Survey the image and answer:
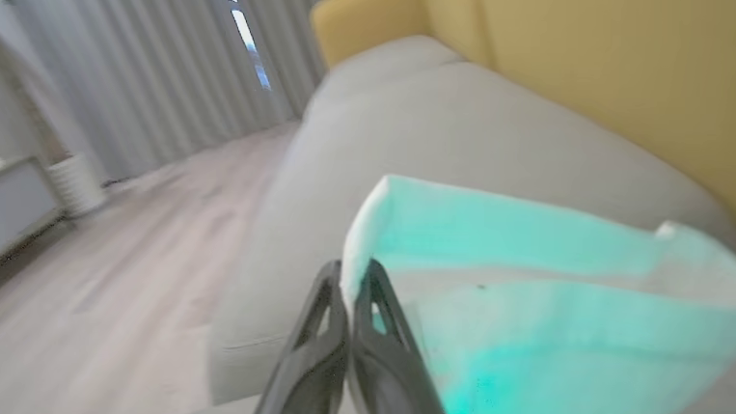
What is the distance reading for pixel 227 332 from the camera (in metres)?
0.502

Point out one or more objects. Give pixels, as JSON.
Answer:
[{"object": "pale cloth", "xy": [548, 354]}]

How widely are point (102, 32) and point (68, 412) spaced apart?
3.118 m

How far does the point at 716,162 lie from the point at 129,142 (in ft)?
12.716

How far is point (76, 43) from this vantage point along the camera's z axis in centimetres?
338.5

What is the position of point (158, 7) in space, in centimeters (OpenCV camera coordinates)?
(-145.7, -138.7, 331.6)

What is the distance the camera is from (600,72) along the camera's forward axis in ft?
2.349

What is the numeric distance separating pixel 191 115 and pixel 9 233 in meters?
1.611

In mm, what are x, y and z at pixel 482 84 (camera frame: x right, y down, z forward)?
(242, -258, 1039)

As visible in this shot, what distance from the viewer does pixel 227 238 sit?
1750 mm

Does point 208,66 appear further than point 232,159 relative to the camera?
Yes

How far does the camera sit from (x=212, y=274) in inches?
59.42

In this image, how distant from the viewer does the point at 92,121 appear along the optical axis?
357.7 centimetres

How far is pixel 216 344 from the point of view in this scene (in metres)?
0.501

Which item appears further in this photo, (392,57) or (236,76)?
(236,76)

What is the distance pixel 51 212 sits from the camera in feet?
8.560

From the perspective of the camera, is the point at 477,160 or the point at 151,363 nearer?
the point at 477,160

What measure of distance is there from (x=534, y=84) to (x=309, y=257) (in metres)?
0.742
